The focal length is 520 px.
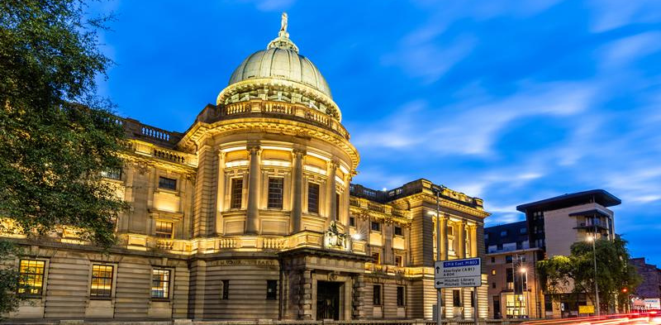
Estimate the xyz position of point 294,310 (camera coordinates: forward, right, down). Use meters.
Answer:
(36.84, -2.57, 10.56)

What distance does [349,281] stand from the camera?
39.9m

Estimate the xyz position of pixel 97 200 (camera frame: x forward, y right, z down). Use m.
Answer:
(19.94, -9.02, 1.47)

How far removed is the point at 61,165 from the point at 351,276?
85.9 feet

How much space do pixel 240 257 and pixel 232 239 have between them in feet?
5.84

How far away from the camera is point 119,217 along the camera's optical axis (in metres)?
38.7

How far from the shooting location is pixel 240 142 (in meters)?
42.2

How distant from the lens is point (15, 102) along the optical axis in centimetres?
1745

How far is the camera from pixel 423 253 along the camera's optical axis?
197 ft

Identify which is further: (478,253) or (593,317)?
(478,253)

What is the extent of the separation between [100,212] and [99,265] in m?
18.9

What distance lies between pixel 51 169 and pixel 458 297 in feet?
173

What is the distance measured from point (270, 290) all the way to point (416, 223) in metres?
27.6

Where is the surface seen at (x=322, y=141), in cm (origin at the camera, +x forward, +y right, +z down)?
(4506, -69, -180)

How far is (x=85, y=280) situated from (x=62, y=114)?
21.1m

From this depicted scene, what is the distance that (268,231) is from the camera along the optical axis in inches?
1604

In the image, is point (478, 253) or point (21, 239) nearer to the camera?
point (21, 239)

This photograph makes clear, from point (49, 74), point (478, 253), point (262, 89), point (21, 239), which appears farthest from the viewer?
point (478, 253)

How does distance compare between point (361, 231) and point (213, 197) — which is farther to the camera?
point (361, 231)

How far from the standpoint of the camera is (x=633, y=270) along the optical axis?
6862cm

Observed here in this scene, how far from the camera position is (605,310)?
238 feet

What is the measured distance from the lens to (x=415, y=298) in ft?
192

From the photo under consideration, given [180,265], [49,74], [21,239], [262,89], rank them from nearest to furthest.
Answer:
1. [49,74]
2. [21,239]
3. [180,265]
4. [262,89]
